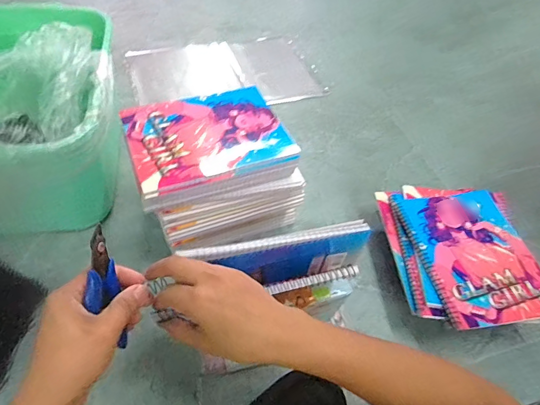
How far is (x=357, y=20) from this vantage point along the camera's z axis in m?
1.071

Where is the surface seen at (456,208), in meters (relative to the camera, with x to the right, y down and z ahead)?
(0.278, 0.009, 0.594)

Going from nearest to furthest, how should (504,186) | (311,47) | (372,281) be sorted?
(372,281) → (504,186) → (311,47)

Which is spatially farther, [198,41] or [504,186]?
[198,41]

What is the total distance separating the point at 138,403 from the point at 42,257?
0.253m

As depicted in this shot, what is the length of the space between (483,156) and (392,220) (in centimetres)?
34.5

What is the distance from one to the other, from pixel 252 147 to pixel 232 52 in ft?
1.756

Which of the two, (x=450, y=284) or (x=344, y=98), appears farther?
(x=344, y=98)

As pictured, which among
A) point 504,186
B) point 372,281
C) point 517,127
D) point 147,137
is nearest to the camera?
point 147,137

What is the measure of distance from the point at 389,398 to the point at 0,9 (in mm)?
726

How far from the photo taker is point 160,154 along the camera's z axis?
46.5cm

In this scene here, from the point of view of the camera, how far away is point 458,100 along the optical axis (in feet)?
2.867

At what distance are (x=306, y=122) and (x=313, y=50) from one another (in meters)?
0.261

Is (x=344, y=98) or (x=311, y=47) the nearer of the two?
(x=344, y=98)

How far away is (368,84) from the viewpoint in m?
0.883

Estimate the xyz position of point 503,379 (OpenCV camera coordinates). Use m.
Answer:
(0.309, 0.235, 0.528)

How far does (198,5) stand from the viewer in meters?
1.062

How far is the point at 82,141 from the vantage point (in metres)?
0.436

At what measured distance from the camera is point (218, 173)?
45.6cm

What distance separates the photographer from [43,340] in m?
0.265

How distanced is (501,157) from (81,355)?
82.6 cm

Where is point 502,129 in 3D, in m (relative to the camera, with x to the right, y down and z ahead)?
(0.493, -0.156, 0.845)

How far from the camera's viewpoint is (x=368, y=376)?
0.316 metres
